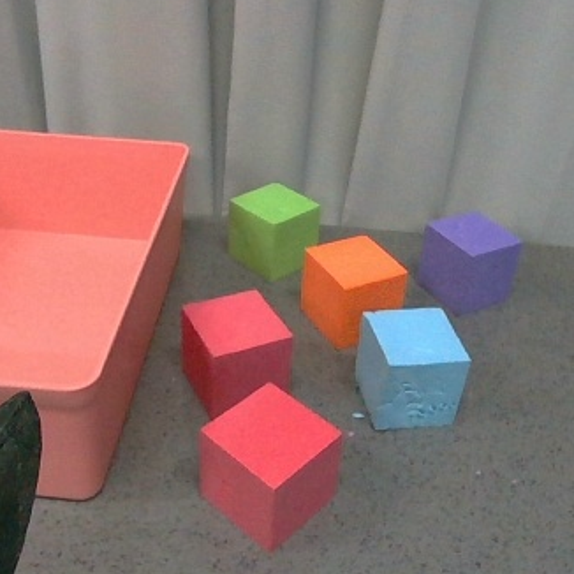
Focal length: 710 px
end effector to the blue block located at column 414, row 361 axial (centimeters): 29.7
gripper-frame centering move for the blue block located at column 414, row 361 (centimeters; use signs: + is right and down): 9.0, 19.9
